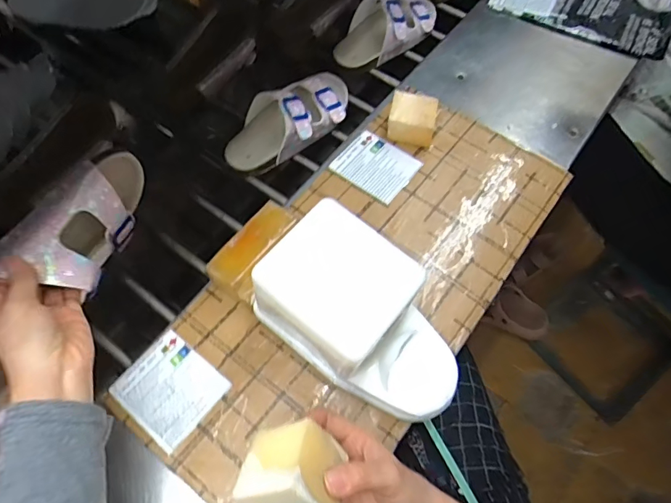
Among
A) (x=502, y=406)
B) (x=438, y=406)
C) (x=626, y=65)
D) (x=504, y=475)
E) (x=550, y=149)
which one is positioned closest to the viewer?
(x=438, y=406)

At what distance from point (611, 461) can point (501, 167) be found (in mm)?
977

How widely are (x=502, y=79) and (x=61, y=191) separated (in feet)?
1.788

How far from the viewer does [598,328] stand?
1311 millimetres

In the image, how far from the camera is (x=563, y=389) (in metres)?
1.202

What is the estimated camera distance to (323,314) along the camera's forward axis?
0.344 m

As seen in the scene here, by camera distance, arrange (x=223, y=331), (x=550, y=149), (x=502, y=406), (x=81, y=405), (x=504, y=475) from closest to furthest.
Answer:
(x=81, y=405) < (x=223, y=331) < (x=504, y=475) < (x=550, y=149) < (x=502, y=406)

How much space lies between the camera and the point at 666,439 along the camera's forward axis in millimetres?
1102

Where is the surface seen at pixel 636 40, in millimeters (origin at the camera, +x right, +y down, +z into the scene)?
(418, -293, 642)

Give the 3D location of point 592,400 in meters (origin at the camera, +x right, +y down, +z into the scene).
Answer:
(0.661, 0.383, 1.188)

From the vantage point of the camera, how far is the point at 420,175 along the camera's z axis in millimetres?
530

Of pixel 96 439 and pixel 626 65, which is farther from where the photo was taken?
pixel 626 65

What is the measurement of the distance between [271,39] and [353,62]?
0.445 feet

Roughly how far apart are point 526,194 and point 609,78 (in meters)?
0.230

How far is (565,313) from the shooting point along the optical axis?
4.512 feet

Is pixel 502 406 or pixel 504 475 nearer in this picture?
pixel 504 475

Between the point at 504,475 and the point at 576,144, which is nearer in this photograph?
the point at 504,475

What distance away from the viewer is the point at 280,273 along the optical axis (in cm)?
35.3

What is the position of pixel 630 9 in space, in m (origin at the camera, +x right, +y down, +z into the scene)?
(0.422, -0.346, 0.661)

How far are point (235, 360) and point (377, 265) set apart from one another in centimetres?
16.9

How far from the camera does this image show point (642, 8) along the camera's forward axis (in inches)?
26.20

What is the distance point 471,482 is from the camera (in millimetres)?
481

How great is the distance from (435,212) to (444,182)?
41 mm
